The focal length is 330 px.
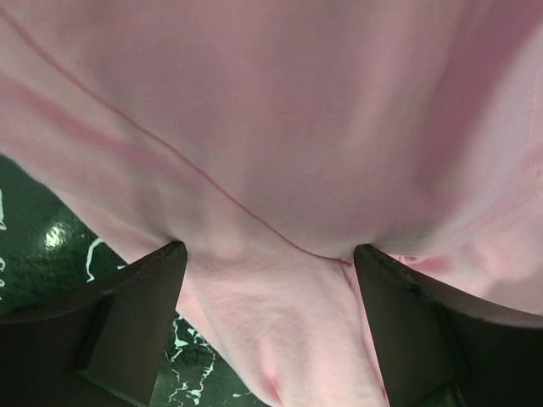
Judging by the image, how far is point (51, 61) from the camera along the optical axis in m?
0.103

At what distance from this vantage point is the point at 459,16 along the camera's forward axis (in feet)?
0.311

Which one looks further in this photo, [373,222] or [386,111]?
[373,222]

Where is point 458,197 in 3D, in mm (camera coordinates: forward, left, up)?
(132, -75, 4)

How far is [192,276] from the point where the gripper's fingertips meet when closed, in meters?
0.043

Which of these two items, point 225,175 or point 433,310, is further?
point 225,175

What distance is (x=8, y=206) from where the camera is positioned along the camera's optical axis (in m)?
0.134

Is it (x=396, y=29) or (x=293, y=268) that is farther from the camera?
(x=293, y=268)

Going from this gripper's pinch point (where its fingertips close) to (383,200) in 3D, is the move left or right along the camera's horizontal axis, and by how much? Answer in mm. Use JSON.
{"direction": "right", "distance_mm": 48}

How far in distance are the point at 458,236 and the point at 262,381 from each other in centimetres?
14.9

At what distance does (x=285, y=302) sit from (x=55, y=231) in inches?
4.51

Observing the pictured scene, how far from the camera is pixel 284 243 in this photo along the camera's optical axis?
153 mm

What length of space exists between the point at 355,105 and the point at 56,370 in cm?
11.1

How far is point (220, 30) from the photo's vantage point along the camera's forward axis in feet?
0.318

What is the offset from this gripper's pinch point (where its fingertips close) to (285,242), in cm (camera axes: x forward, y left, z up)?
(0.3, -0.8, 0.3)

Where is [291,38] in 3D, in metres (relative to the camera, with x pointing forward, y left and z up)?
(0.099, -0.006, 0.051)

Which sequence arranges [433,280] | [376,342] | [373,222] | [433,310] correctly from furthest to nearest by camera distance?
1. [373,222]
2. [376,342]
3. [433,280]
4. [433,310]

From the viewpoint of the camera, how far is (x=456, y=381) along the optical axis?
6.9cm

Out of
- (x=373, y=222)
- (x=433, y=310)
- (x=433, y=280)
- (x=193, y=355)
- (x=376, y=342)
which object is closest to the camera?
(x=433, y=310)

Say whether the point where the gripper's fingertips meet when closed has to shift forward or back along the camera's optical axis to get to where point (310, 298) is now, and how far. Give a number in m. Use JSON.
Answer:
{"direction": "forward", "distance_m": 0.026}

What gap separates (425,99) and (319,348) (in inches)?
5.98

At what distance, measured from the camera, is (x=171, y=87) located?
111 mm

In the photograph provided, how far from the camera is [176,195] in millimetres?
133

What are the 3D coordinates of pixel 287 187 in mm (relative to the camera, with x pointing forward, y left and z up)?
(134, -6, 8)

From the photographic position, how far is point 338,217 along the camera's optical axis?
5.57 inches

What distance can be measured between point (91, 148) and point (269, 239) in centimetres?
8.1

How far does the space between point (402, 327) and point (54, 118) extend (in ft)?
0.436
